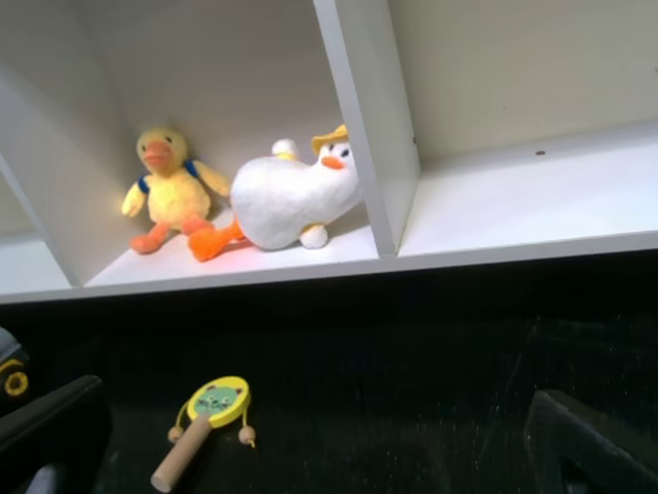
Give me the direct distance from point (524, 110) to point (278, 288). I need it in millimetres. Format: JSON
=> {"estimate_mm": 311}
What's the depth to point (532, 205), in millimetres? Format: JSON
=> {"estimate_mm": 333}
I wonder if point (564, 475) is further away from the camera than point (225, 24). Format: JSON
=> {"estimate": false}
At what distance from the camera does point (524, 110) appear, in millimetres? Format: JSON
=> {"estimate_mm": 434}
